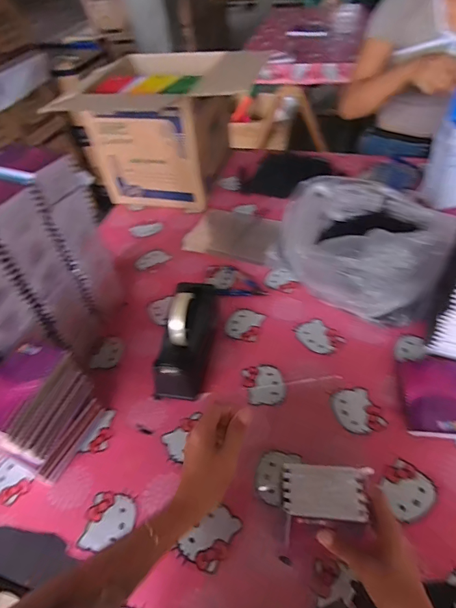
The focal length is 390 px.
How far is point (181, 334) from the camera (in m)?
0.658
